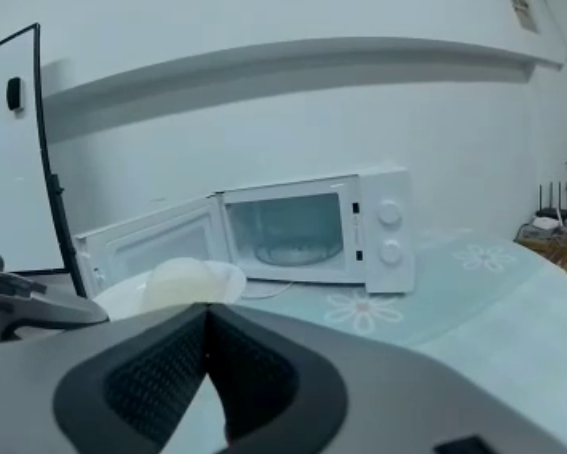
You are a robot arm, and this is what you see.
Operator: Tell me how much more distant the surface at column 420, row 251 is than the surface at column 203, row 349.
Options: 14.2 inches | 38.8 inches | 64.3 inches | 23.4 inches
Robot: 23.4 inches
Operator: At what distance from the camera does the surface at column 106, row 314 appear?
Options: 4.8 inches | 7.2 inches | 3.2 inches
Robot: 7.2 inches
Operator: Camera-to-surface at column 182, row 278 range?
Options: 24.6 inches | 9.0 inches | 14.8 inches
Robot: 9.0 inches
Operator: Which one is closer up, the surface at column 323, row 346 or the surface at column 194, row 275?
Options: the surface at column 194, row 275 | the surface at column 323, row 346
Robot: the surface at column 323, row 346
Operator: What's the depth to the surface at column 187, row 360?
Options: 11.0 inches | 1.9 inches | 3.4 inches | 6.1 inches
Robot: 3.4 inches
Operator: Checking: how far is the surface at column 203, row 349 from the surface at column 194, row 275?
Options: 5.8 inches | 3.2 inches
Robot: 5.8 inches
